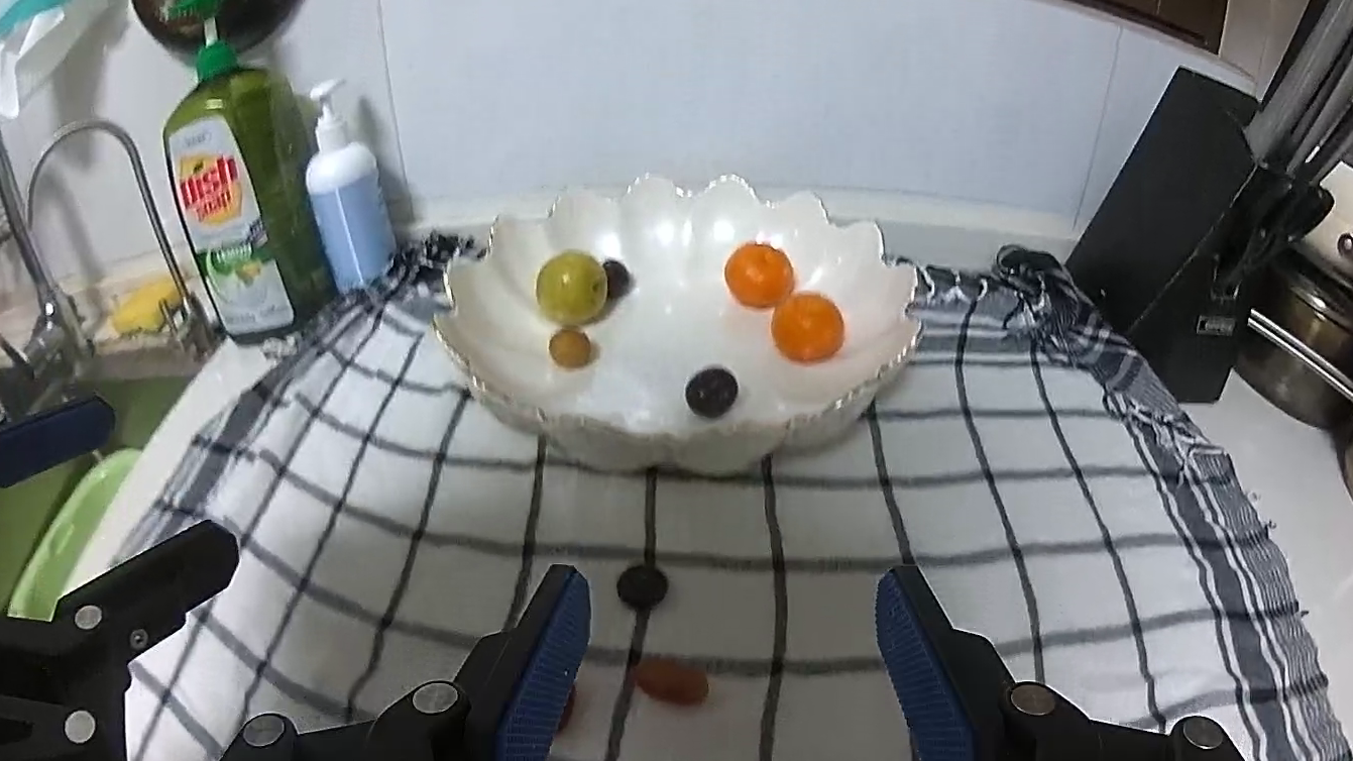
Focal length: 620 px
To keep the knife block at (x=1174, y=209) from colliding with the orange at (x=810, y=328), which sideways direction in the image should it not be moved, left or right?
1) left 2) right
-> 1) left
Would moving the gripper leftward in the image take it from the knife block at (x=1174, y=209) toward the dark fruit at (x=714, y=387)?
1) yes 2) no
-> 1) yes
